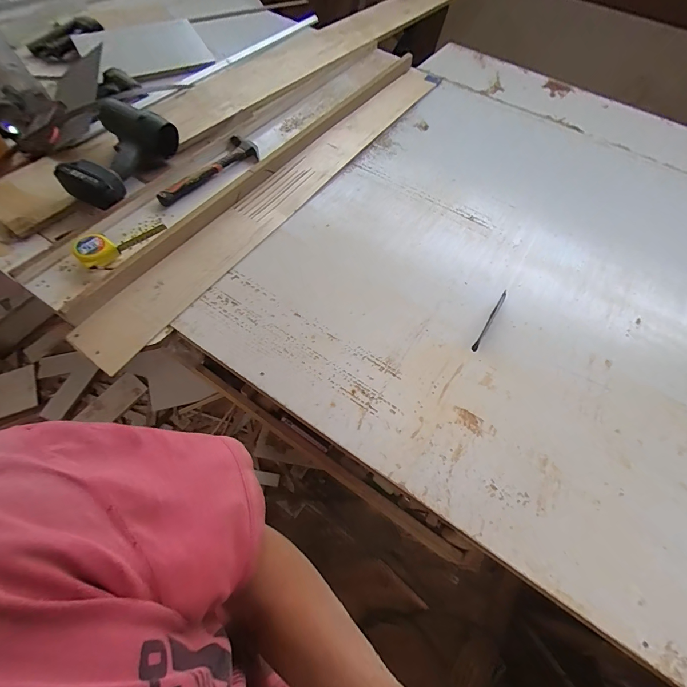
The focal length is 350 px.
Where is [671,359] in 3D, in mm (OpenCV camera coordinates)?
(638, 32, 675)

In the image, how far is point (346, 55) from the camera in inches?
46.60

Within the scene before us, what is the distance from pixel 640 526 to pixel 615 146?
1.113m

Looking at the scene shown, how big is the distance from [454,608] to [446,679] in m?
0.176

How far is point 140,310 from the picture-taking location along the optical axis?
645 millimetres

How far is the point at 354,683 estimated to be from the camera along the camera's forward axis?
25.3 centimetres

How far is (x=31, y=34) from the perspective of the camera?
1029 millimetres

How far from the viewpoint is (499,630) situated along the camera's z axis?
3.406 feet

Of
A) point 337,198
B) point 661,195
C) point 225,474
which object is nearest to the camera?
point 225,474

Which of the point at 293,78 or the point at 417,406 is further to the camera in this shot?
the point at 293,78

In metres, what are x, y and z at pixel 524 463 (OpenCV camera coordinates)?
(0.296, 0.196, 0.566)

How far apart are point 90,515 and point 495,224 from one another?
90.1 centimetres

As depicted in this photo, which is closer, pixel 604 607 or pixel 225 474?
pixel 225 474

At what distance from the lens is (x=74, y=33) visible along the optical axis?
92.4cm

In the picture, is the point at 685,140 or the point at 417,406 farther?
the point at 685,140

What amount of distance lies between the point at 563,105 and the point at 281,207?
107.6 cm

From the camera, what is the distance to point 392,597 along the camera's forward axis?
3.656 feet

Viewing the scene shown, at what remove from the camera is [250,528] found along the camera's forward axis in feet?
0.938

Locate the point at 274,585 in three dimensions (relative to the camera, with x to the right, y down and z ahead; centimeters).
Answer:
(-5.7, 20.0, 28.6)

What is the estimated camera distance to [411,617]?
3.611ft

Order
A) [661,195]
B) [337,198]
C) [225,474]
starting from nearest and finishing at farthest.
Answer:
[225,474] < [337,198] < [661,195]

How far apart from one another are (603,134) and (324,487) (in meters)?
1.473

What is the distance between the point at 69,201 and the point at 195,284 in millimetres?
332
